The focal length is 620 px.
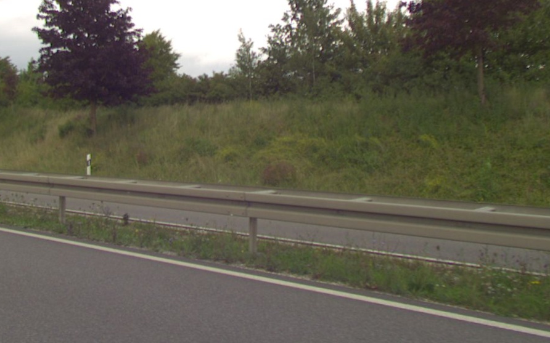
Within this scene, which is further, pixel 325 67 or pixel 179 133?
pixel 325 67

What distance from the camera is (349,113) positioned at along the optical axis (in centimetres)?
2645

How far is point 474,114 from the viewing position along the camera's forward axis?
2282cm

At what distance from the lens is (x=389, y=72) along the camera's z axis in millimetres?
29796

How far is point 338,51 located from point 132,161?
47.1 feet

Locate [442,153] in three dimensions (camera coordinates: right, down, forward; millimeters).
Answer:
(5576, -663, 21836)

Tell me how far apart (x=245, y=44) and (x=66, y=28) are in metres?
10.4

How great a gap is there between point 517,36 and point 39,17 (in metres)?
24.3

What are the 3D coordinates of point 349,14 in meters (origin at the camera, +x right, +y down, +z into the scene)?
(3.99, -8.32, 33.63)

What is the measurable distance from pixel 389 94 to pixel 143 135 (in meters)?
12.5

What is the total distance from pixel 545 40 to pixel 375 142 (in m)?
10.7

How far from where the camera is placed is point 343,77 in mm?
32020

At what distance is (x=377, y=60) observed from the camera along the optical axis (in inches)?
1283

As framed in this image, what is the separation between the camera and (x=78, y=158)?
31930 millimetres

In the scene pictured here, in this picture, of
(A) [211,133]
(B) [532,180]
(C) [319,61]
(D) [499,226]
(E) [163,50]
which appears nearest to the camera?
(D) [499,226]

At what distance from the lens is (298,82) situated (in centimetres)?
3284

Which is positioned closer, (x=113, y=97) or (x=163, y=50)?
(x=113, y=97)

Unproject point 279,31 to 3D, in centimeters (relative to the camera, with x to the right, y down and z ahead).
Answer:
(20, -791, 3541)

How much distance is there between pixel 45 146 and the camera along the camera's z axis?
123 ft

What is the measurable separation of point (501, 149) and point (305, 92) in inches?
529

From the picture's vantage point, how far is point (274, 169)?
78.9ft

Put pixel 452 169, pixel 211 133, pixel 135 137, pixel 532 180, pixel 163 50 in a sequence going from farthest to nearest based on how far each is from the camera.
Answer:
pixel 163 50
pixel 135 137
pixel 211 133
pixel 452 169
pixel 532 180

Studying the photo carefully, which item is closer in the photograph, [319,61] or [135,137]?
[135,137]
